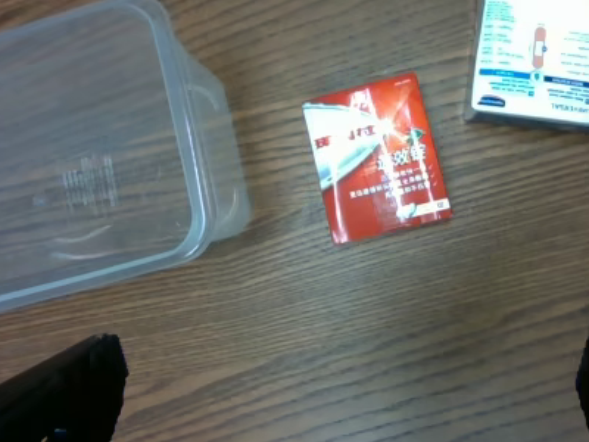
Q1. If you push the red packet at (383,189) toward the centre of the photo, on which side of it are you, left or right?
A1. right

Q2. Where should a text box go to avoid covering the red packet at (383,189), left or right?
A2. left

